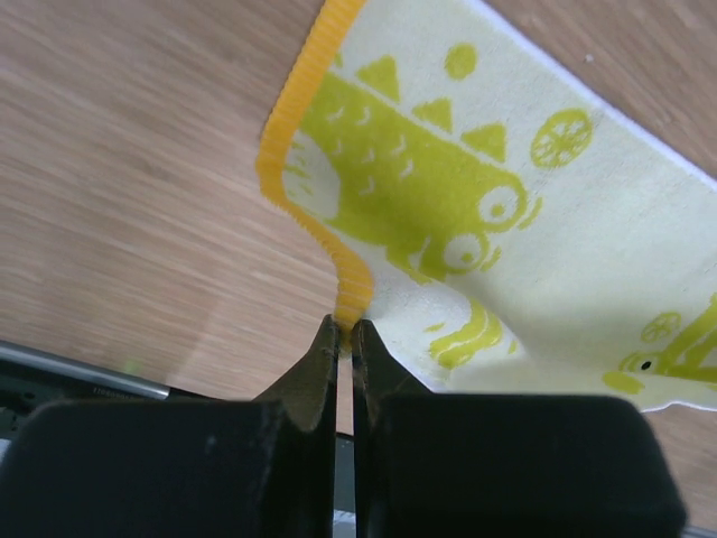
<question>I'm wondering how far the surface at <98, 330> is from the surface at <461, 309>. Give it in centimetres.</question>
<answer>It comes to 23.1 centimetres.</answer>
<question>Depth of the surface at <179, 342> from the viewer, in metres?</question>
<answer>Around 0.288 metres.</answer>
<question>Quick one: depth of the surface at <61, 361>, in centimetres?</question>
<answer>It's 28.3 centimetres away.</answer>
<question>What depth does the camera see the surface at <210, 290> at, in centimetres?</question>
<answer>Roughly 26.6 centimetres from the viewpoint.</answer>
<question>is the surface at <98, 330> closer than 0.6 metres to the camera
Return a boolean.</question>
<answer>true</answer>
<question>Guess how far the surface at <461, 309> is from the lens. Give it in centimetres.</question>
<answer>Maybe 28.9 centimetres.</answer>
